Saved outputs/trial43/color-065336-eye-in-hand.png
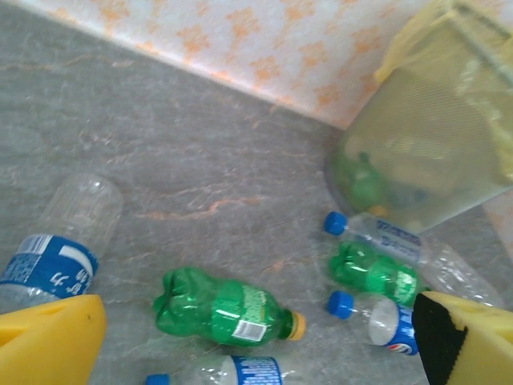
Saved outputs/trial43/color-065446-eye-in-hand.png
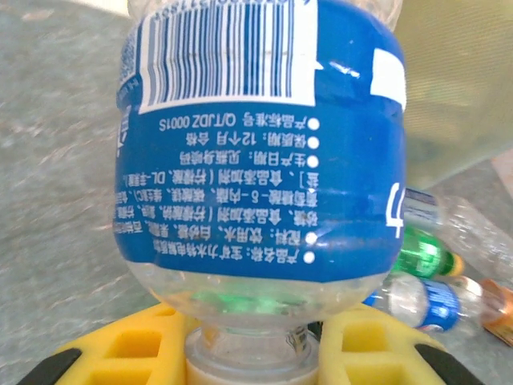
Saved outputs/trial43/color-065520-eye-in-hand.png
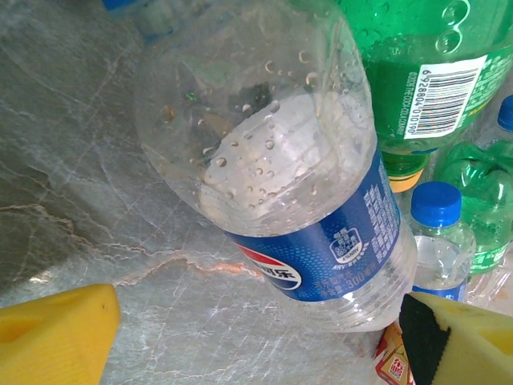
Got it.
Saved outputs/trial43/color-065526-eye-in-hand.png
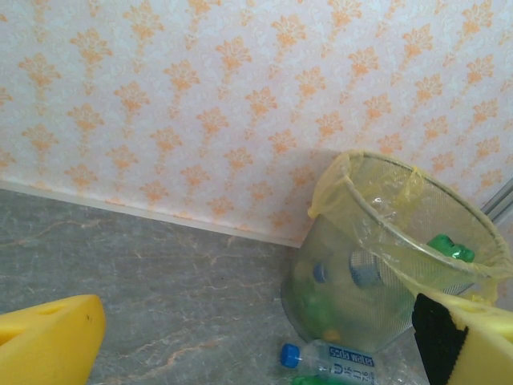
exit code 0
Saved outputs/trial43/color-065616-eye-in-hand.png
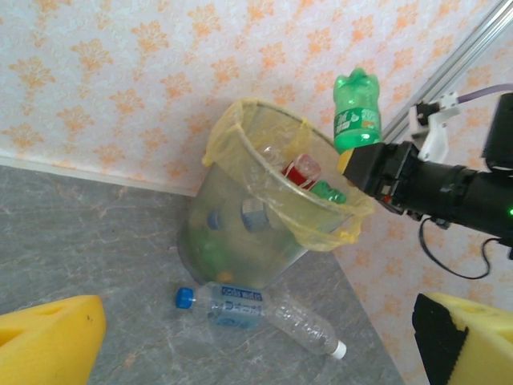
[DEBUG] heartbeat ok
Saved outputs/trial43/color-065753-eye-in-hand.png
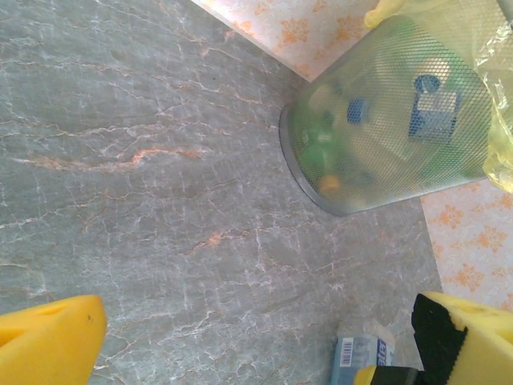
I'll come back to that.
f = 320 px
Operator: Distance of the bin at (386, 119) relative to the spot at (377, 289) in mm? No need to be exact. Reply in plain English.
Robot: Around 281 mm, point to point.
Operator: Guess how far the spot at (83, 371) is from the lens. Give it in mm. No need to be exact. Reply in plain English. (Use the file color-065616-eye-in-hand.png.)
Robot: 86 mm.
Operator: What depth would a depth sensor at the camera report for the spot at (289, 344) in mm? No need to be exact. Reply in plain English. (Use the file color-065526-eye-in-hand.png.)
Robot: Close to 484 mm.
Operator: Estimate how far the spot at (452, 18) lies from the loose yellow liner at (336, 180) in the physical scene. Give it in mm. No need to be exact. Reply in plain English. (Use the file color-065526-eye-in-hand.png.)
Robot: 345 mm or so.
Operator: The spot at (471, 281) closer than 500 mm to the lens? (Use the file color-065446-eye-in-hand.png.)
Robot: Yep.
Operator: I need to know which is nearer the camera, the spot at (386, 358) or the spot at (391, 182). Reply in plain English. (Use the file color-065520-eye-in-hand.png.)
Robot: Closer: the spot at (391, 182)
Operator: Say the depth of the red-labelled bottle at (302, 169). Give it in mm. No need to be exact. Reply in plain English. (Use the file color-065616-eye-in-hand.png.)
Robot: That's 577 mm.
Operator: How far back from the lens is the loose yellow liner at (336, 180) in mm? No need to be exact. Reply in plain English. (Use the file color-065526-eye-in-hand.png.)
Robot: 449 mm from the camera.
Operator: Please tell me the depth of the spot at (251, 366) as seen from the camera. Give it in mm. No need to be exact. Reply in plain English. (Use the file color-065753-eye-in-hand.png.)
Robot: About 309 mm.
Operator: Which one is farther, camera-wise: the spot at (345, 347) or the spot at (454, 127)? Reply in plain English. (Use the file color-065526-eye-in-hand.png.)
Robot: The spot at (454, 127) is more distant.
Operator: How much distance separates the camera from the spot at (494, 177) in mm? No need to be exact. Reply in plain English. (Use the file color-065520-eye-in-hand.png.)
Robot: About 223 mm from the camera.
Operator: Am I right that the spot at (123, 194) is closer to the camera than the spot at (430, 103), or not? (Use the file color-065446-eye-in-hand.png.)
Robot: Yep.
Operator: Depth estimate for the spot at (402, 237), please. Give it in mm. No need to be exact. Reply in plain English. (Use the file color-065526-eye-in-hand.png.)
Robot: I'd estimate 369 mm.
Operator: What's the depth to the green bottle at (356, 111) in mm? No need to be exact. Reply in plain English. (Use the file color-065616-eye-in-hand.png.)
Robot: Depth: 407 mm.
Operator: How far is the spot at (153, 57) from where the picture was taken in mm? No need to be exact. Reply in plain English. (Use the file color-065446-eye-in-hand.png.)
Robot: That's 62 mm.
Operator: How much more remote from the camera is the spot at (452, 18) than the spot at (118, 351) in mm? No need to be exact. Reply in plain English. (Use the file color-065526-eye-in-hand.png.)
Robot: 86 mm more distance.
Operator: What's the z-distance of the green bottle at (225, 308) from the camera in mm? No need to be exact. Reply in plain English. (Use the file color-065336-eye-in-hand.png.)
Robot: Approximately 285 mm.
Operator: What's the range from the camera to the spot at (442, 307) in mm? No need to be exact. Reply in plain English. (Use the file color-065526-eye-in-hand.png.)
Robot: Estimated at 78 mm.
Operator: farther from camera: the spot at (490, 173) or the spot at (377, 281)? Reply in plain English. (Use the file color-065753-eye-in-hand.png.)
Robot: Looks like the spot at (377, 281).
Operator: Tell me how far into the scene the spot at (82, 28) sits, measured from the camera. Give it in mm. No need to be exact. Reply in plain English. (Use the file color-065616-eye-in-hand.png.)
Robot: About 469 mm.
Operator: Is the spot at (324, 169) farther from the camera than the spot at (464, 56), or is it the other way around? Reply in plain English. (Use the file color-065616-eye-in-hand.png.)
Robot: The spot at (464, 56) sits farther back.
